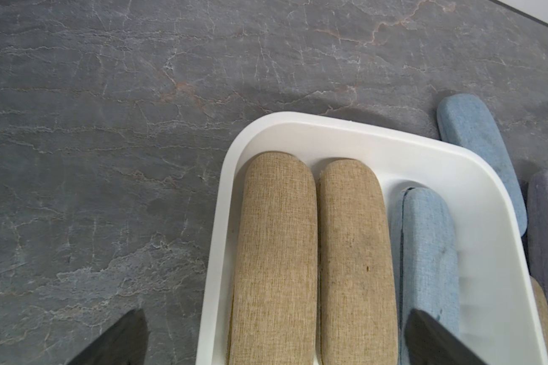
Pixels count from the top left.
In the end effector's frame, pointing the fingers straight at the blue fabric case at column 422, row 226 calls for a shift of 5.0 inches right and 2.9 inches down.
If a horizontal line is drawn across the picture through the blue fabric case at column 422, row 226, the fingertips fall below it.
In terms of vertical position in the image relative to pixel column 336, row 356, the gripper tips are further up.
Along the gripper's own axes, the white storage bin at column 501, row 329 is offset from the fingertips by 7.2 inches right, 5.2 inches down and 3.3 inches forward.
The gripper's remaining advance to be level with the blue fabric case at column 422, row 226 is 5.3 inches.
